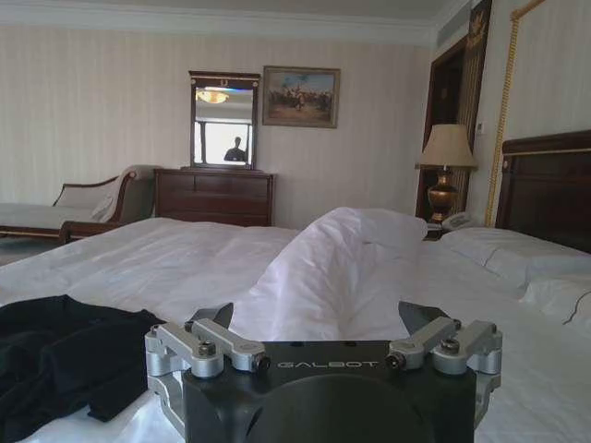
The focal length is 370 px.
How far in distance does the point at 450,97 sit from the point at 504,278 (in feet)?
8.924

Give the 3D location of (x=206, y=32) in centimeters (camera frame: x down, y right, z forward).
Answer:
(-198.8, -93.1, 371.1)

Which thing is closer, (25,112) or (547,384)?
(547,384)

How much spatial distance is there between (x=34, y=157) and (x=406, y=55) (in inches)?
162.08

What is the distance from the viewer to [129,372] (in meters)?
0.608

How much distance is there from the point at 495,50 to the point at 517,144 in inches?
34.32

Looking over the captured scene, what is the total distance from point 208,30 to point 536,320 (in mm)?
3860

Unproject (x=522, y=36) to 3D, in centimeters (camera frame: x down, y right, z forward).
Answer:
(-114.0, 134.7, 216.4)

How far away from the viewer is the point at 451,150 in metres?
2.502

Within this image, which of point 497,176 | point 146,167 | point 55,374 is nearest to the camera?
point 55,374

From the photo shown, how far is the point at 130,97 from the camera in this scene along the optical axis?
150.70 inches

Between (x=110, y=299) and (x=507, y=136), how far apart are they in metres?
2.354

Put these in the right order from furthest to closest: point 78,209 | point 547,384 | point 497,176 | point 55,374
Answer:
1. point 78,209
2. point 497,176
3. point 547,384
4. point 55,374

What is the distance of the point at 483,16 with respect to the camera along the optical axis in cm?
261.8

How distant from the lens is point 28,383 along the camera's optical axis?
519 millimetres

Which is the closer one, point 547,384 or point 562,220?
point 547,384

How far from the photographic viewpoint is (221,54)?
3.746 meters

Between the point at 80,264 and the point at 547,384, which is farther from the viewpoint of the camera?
the point at 80,264

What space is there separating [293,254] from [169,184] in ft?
10.293

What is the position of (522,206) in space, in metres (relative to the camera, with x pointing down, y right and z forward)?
(-0.112, 1.247, 2.006)

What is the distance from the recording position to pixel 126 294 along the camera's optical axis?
0.940 metres

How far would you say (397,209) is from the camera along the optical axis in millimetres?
3970

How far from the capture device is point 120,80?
3.800 m
